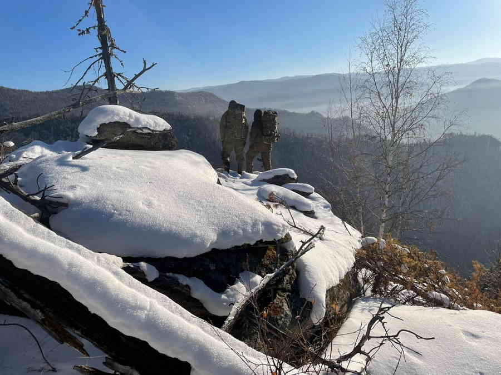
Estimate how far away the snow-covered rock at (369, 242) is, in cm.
548.8
